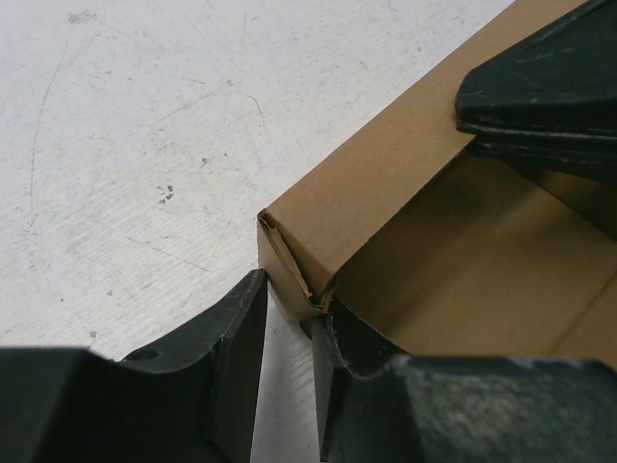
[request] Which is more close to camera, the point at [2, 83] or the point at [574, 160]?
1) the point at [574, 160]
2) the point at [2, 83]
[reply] 1
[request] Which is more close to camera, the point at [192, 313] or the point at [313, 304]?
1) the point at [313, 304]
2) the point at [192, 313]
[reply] 1
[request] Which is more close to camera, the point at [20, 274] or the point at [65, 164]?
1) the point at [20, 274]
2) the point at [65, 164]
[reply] 1
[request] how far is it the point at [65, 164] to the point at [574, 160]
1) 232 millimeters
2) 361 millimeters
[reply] 1
